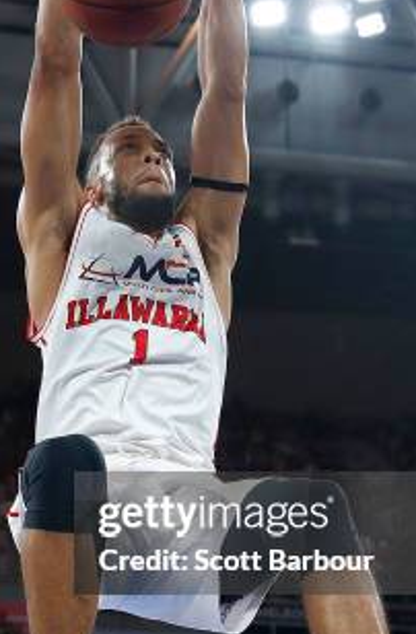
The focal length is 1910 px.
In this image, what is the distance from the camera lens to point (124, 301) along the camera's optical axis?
584 centimetres

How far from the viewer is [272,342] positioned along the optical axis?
30097mm

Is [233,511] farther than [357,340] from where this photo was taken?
No

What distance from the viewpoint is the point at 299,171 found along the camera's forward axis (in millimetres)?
19741

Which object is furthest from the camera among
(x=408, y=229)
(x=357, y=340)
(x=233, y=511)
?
(x=357, y=340)

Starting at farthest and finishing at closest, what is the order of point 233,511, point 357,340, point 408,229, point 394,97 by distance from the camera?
point 357,340, point 408,229, point 394,97, point 233,511

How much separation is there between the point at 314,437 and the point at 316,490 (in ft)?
75.0

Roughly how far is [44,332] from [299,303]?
24.0m

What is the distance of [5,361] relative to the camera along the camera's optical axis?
95.7 feet

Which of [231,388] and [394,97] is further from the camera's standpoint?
[231,388]

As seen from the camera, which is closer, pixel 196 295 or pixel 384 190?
pixel 196 295

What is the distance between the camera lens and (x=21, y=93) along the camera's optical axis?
63.1ft

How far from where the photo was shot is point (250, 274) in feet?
93.5

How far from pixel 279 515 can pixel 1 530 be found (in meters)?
19.5

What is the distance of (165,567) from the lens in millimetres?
5489

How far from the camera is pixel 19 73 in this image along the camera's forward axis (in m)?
19.3

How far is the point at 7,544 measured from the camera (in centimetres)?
2397

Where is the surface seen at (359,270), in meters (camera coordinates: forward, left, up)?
(28.09, -2.22, 0.68)

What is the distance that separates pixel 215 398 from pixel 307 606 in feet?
2.41

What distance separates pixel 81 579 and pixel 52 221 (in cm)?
117

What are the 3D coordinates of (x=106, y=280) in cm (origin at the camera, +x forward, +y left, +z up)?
(587, 31, 11)

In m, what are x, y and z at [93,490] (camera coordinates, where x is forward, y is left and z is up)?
(5.44, 0.33, -0.50)

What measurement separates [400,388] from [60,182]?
80.3 feet
